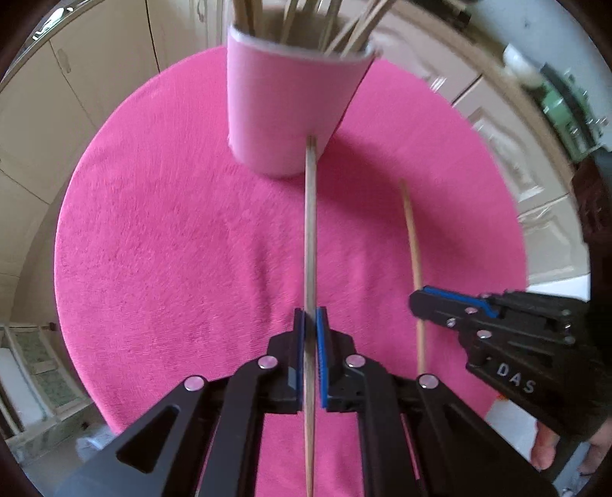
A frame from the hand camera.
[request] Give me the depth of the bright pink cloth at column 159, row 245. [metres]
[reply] 0.13
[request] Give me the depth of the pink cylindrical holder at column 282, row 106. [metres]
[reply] 0.10
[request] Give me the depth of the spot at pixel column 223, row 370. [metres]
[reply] 0.12
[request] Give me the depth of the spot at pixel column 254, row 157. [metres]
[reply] 0.14
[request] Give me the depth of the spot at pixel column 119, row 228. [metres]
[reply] 0.12
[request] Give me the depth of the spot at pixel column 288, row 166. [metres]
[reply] 0.15
